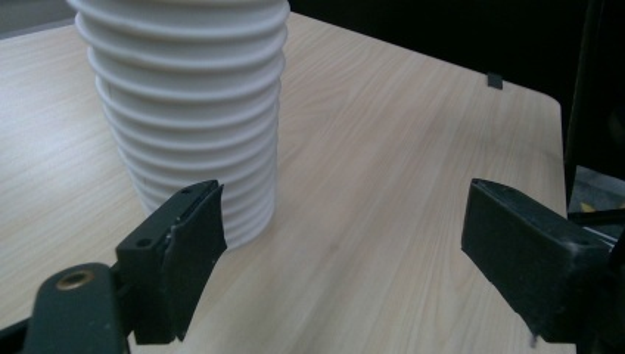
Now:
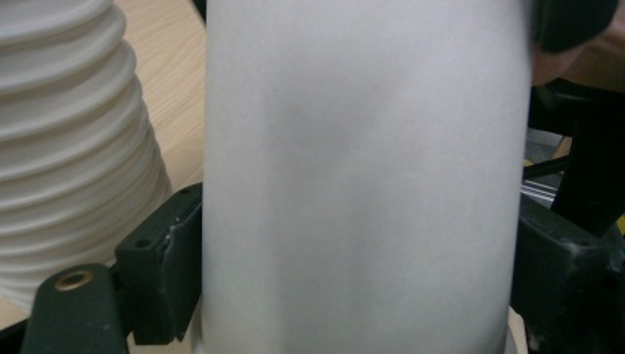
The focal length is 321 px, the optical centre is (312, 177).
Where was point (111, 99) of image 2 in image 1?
[270, 84]
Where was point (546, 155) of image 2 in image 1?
[611, 204]
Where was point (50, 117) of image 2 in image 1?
[240, 90]
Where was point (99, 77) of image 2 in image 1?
[269, 67]
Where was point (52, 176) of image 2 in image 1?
[225, 133]
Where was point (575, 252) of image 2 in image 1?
on the gripper
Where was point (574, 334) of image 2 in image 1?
on the gripper
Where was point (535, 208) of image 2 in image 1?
on the gripper
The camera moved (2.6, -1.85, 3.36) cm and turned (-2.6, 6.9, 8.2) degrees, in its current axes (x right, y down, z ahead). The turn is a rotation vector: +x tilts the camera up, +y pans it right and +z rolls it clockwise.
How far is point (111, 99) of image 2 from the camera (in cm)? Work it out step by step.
Same point in image 1: (270, 84)
Lens distortion: small
With the camera's turn undone = (270, 84) rotated by (2.6, -6.9, -8.2) degrees = (214, 75)
Parallax in x = 214 - 111 = 103 px
Pixels from centre = 214 - 312 = -98 px
Depth = (focal length * move right - pixels from centre * move ahead) / parallax = (321 * 2.6 - (-98) * 3.36) / 103 = (834.6 - (-329.28)) / 103 = 1163.88 / 103 = 11.3 cm
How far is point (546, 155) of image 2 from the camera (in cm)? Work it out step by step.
Same point in image 1: (611, 204)
Lens distortion: small
With the camera's turn undone = (611, 204) rotated by (2.6, -6.9, -8.2) degrees = (546, 151)
Parallax in y = 151 - 155 = -4 px, too small to triangulate
Estimated depth: about 140.4 cm
